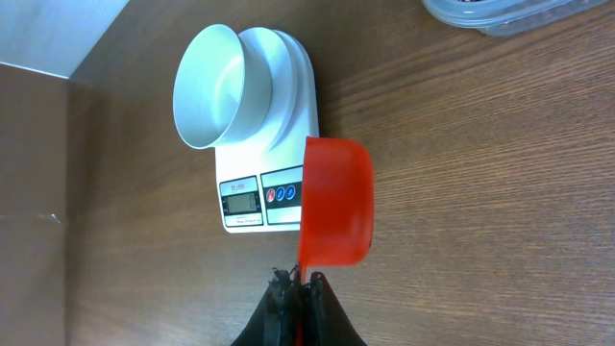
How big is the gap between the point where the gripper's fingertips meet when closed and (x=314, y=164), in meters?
0.04

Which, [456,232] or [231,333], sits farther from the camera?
[231,333]

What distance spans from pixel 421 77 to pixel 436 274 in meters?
0.16

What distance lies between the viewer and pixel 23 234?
79.0 cm

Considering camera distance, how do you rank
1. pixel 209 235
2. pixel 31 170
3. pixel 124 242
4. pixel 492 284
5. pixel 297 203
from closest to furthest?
1. pixel 492 284
2. pixel 297 203
3. pixel 209 235
4. pixel 124 242
5. pixel 31 170

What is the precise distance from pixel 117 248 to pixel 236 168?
1.405ft

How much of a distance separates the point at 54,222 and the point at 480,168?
1.03 metres

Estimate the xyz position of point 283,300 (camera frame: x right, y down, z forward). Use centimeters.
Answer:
(-0.5, 3.0, 7.2)

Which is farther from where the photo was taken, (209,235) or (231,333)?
(209,235)

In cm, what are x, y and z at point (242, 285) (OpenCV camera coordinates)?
(-7.6, 13.8, 38.0)

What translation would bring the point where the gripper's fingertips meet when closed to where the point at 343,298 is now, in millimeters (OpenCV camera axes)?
(36, 83, 196)

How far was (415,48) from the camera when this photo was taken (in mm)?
260

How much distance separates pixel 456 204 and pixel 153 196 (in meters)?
0.49

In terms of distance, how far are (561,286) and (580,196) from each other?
0.188ft

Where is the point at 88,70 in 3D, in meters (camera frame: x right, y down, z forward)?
(-0.570, -0.269, 0.815)

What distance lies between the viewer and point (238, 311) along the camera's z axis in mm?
383

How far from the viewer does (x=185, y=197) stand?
473mm

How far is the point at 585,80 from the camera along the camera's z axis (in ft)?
0.63

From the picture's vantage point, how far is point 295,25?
350 mm

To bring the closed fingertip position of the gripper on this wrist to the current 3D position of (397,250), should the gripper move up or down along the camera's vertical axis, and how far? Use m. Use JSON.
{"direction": "down", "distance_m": 0.030}

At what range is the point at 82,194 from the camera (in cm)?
78.7

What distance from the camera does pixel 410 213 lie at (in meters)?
0.26

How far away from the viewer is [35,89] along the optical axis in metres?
0.87

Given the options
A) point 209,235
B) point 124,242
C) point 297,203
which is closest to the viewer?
point 297,203

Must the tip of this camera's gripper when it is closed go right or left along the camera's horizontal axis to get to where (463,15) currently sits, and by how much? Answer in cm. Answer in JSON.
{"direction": "right", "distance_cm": 8.7}

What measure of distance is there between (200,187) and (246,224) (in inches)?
5.09

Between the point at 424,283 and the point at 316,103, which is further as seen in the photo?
the point at 316,103
